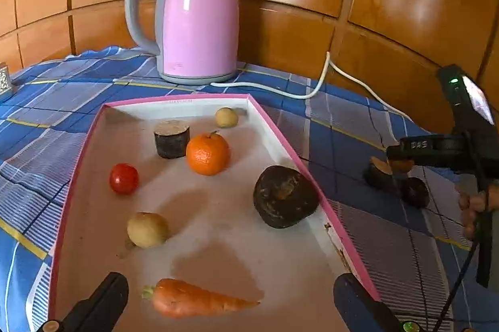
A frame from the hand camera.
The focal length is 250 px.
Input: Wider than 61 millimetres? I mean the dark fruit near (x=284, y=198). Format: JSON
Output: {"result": false}
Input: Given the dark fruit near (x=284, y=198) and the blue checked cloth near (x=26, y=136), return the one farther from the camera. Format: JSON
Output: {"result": "blue checked cloth"}
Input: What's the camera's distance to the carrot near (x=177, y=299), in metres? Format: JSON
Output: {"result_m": 0.120}
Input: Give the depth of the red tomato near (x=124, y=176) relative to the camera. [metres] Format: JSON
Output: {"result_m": 0.181}
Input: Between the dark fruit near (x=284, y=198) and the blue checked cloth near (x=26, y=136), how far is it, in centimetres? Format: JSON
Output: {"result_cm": 35.3}
